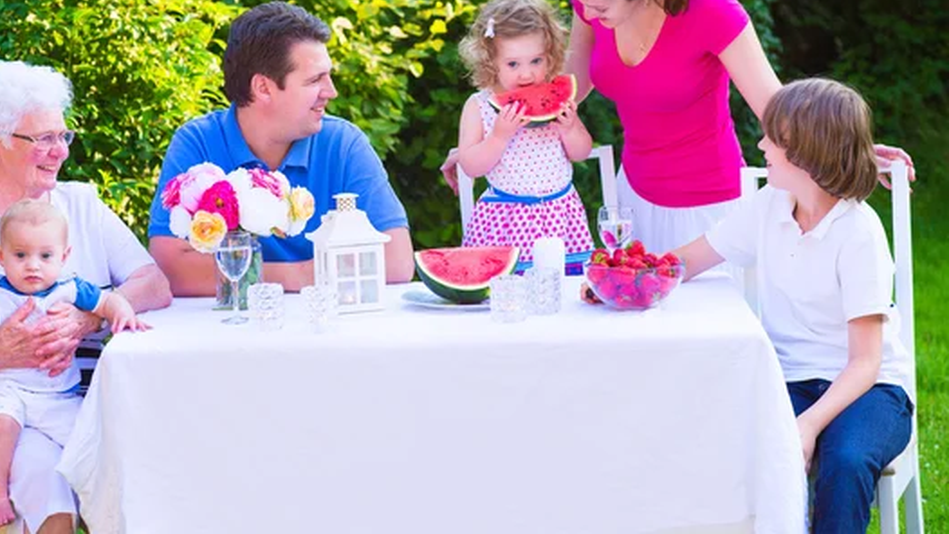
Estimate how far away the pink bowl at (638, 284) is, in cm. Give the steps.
Opposite edges: (583, 284), (676, 286)
Real size ~ 20.5 cm
Apparent size = sqrt((676 - 583)**2 + (286 - 284)**2) = 93 px
Focal length ~ 1550 px
Depth = focal length * real size / apparent size = 1550 * 20.5 / 93 = 341.7 cm
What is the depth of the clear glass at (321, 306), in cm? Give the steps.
Opposite edges: (318, 285), (318, 333)
Real size ~ 10.4 cm
Apparent size = 333 - 285 = 48 px
Depth = focal length * real size / apparent size = 1550 * 10.4 / 48 = 335.8 cm
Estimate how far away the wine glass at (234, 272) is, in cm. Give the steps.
Opposite edges: (236, 231), (228, 324)
Real size ~ 21.3 cm
Apparent size = sqrt((236 - 228)**2 + (324 - 231)**2) = 93 px
Depth = focal length * real size / apparent size = 1550 * 21.3 / 93 = 355.0 cm
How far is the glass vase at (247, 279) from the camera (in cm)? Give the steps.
Opposite edges: (239, 230), (229, 309)
Real size ~ 18.9 cm
Apparent size = sqrt((239 - 229)**2 + (309 - 230)**2) = 80 px
Depth = focal length * real size / apparent size = 1550 * 18.9 / 80 = 366.2 cm
